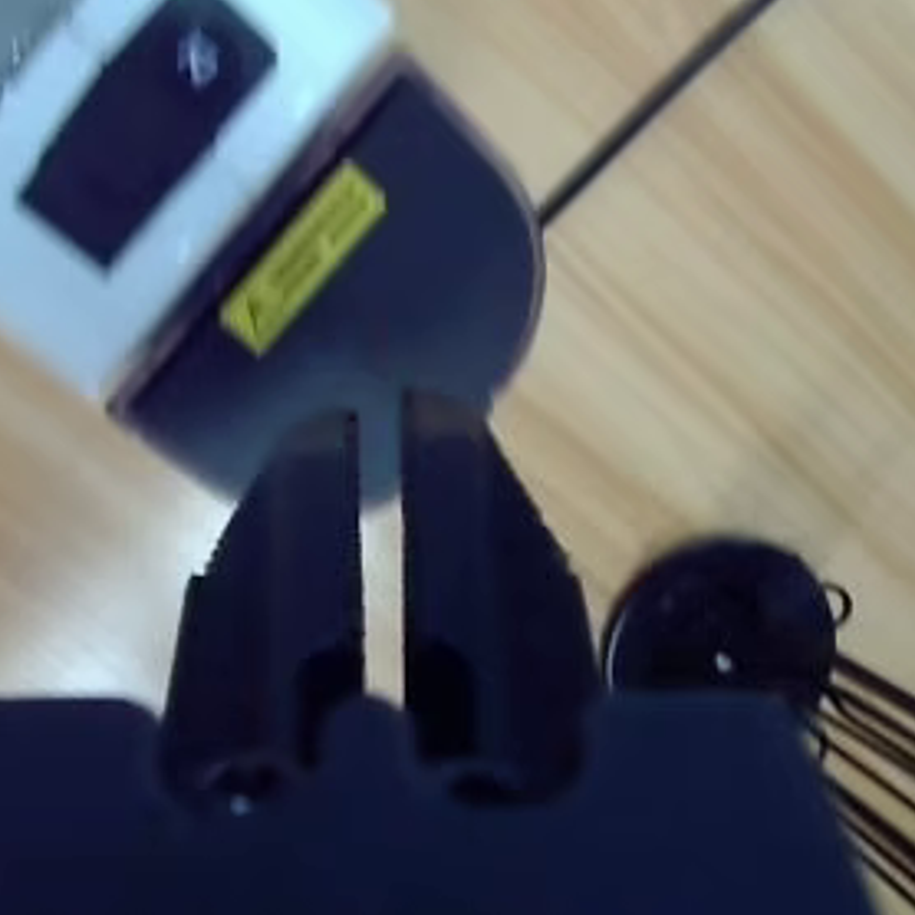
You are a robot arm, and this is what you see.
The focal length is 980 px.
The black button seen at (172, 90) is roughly 2.0 cm across.
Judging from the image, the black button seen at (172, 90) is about 4.7 cm long.
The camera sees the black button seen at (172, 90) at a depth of 16.2 cm.
